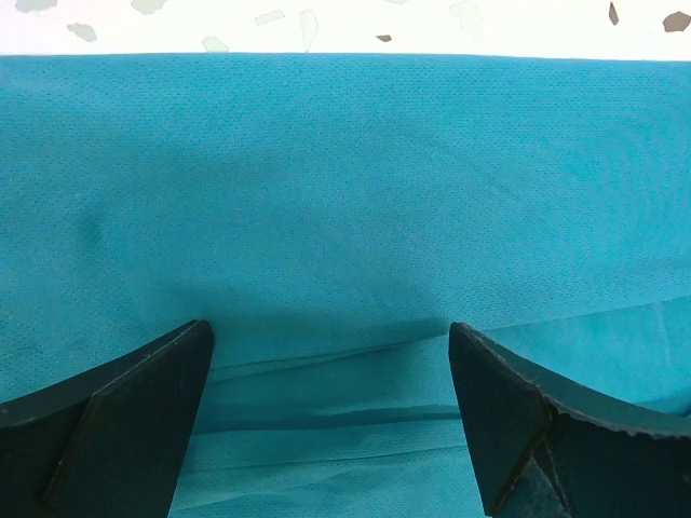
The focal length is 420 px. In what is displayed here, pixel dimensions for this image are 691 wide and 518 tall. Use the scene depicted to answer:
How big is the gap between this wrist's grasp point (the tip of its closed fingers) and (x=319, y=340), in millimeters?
10

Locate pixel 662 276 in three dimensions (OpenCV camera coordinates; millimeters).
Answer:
(137, 6, 184)

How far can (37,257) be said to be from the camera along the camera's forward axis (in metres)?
0.14

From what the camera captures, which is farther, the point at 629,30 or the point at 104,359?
the point at 629,30

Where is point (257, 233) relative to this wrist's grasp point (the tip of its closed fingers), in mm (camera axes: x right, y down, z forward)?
(-26, -35, 1)

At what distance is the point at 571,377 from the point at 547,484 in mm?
125

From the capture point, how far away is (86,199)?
137mm

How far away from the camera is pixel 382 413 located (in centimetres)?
16.9

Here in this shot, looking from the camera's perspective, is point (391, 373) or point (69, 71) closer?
point (69, 71)

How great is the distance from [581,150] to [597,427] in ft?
0.47

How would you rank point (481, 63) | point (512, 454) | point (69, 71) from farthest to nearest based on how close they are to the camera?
point (481, 63) > point (69, 71) > point (512, 454)

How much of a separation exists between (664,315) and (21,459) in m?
0.23

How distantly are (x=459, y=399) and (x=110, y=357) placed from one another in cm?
11.8

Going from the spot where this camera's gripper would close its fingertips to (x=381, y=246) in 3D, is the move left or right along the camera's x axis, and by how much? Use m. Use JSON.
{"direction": "right", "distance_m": 0.019}

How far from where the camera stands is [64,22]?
0.439 feet

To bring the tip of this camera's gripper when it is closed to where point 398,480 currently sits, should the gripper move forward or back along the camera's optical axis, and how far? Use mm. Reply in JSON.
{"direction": "forward", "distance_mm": 25}

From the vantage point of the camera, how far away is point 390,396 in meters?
0.17

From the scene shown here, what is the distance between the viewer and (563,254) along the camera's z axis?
0.570 feet

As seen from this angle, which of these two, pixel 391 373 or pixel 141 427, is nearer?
pixel 141 427

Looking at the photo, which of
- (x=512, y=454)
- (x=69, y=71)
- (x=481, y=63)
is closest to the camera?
(x=512, y=454)

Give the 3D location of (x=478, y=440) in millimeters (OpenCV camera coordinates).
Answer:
(35, 49, 115)

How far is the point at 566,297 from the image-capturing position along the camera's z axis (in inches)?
6.87

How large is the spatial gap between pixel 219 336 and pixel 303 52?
10.6 cm

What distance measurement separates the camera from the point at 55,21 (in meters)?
0.13

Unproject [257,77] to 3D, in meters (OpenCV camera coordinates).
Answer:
(-0.033, -0.064, 0.144)

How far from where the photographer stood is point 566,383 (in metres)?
0.09

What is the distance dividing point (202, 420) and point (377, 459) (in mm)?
71
